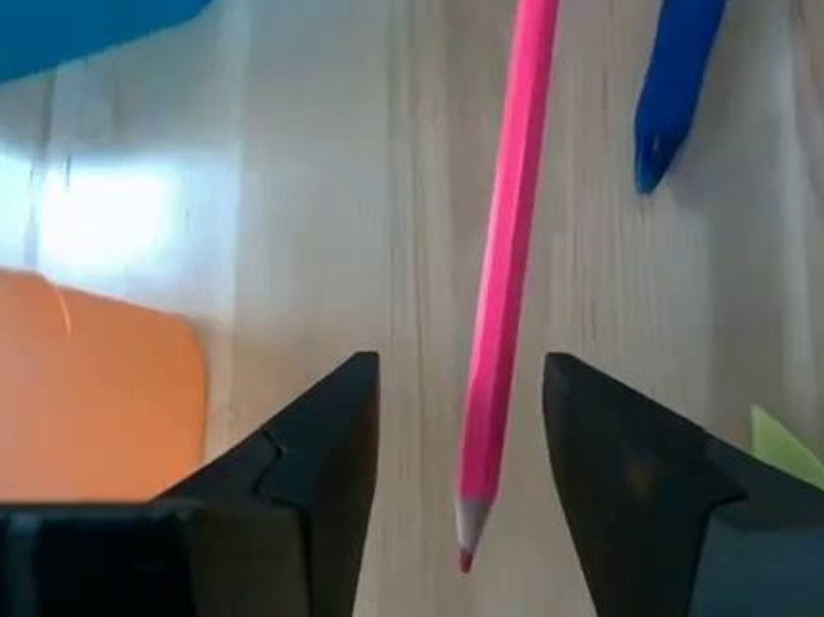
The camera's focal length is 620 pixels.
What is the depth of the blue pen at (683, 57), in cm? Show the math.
True span ≈ 1.0 cm
Edges: (654, 50), (706, 63)
Span in pixels = √((706 - 654)² + (63 - 50)²) = 54 px
Depth = focal length × true span / span in pixels = 620 × 1.0 / 54 = 11.5 cm
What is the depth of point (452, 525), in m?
0.137
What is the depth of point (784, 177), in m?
0.117
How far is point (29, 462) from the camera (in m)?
0.121
